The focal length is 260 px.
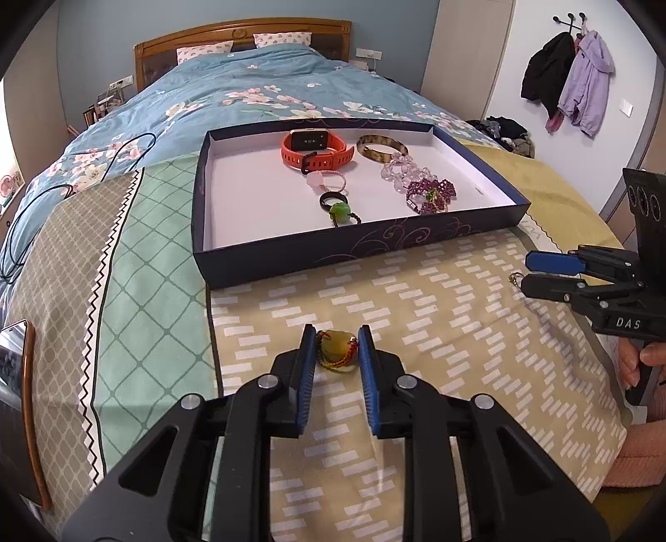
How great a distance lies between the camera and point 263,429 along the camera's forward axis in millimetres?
59

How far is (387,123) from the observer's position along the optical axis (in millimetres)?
286

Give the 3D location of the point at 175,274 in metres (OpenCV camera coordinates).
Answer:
(-0.103, 0.003, 0.141)

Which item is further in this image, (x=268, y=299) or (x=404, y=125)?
(x=404, y=125)

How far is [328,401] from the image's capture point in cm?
10.8

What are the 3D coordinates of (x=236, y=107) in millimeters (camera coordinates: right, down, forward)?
(-224, -364, 464)

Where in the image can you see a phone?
(19, 400)

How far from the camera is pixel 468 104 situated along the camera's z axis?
1.61 m

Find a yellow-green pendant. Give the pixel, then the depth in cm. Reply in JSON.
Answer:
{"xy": [336, 354], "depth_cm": 11.8}

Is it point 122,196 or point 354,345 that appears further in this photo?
point 122,196

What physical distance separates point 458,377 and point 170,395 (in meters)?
0.15

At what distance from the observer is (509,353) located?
132mm

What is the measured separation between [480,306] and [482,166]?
19.3cm

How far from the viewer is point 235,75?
0.86 meters

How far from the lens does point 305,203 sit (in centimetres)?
19.7

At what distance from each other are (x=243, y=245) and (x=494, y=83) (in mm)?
2211

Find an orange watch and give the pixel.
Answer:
(315, 150)

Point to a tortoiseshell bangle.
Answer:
(381,146)

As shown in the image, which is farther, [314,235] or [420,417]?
[314,235]

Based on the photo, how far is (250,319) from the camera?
131 millimetres

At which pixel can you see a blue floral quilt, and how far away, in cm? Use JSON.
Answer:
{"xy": [257, 92], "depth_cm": 61.4}

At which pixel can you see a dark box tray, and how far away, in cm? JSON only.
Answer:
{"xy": [326, 244], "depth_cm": 14.5}

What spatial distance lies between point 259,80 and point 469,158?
2.997 ft
